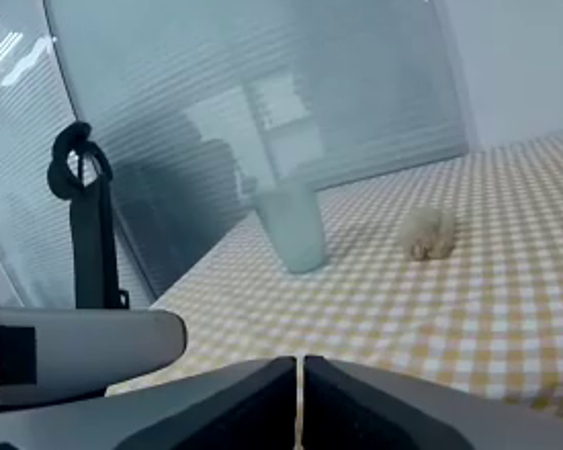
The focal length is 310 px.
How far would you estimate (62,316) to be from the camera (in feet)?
0.256

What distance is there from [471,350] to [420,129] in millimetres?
591

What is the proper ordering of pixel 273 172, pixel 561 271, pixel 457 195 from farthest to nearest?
1. pixel 273 172
2. pixel 457 195
3. pixel 561 271

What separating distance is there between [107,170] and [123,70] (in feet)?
0.993

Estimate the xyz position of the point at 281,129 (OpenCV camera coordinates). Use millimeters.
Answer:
(-1, -238, 753)

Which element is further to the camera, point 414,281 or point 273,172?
point 273,172

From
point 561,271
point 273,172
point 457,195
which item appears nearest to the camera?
point 561,271

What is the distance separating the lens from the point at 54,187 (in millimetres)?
785

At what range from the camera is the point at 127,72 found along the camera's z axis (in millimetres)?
799

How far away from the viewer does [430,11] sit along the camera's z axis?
54.3cm

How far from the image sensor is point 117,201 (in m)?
0.989

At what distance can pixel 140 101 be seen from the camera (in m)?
0.826

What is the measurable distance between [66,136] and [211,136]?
1.188ft

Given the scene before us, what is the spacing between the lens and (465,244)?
304 mm

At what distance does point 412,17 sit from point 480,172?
0.380 m

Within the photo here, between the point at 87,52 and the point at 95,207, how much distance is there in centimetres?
58.5

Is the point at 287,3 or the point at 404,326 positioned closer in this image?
the point at 404,326

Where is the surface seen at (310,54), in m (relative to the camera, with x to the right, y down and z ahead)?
(0.064, -0.400, 0.661)

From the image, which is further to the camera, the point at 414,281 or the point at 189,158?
the point at 189,158

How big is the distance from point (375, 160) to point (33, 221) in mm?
1381

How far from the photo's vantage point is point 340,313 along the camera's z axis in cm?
28.4

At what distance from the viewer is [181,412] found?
6.6cm

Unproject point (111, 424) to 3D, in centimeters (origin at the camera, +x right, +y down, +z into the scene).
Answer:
(-3.6, 4.2, 5.6)
